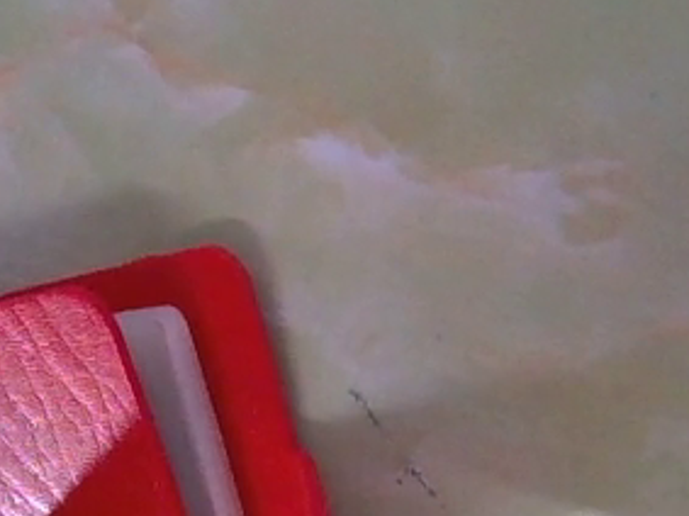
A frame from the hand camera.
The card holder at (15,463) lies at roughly 0.133 meters from the camera.
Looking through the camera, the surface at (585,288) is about 0.111 meters away.
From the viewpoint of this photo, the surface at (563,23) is 0.108 meters away.
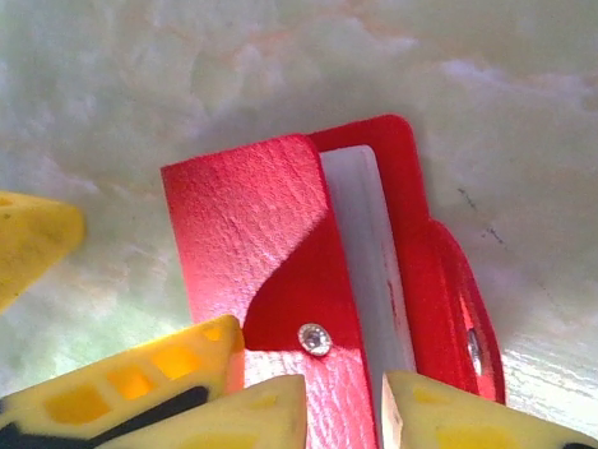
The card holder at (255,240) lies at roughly 0.136 meters from the camera.
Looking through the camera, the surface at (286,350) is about 0.136 meters away.
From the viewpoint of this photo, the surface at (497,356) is 0.129 meters away.
